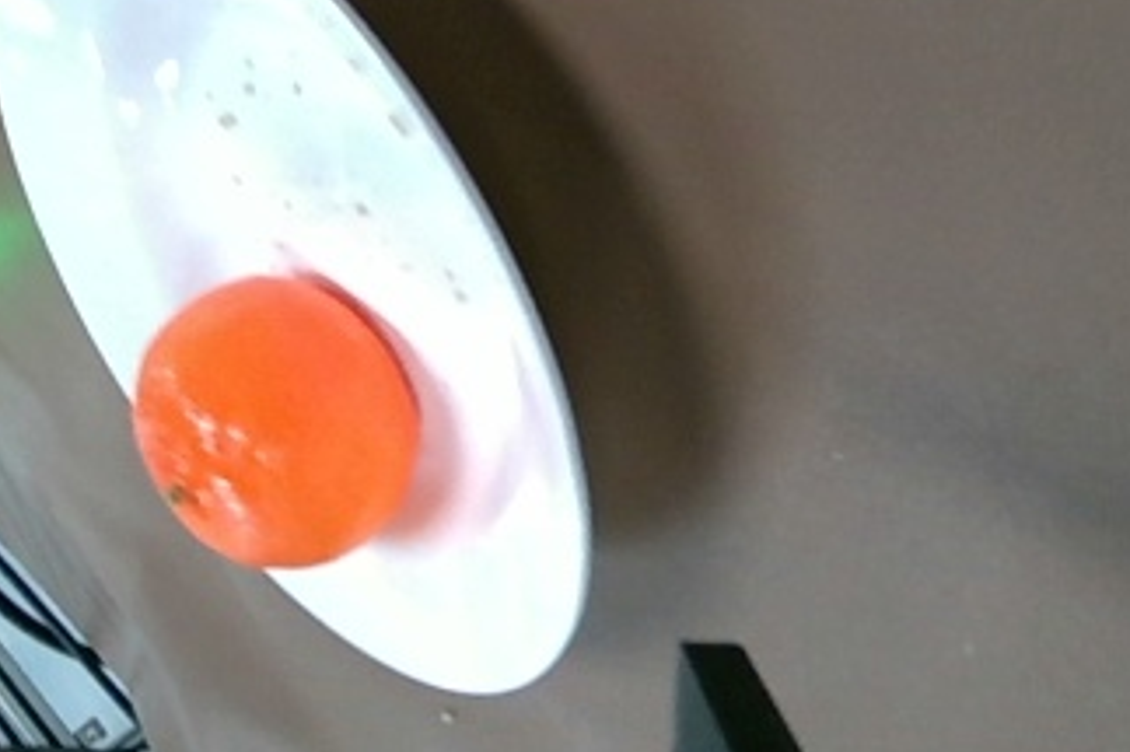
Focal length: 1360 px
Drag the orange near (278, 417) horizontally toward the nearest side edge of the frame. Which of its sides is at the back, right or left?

right

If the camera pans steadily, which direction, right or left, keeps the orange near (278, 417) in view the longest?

left

